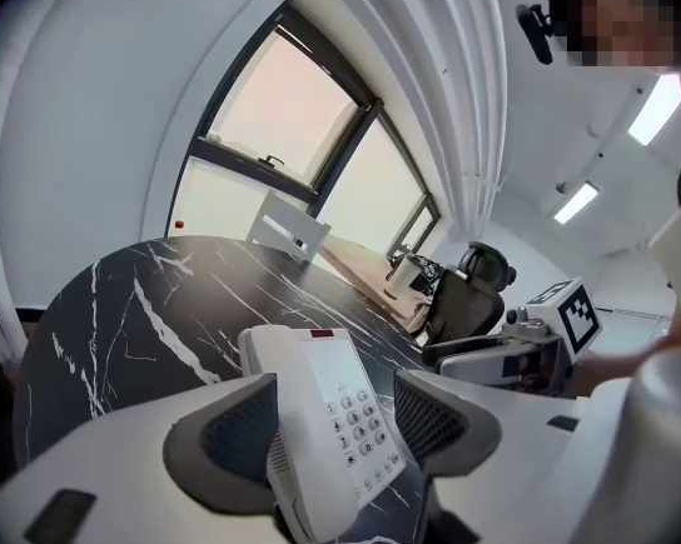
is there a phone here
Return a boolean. True
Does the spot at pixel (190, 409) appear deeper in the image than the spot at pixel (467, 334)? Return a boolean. False
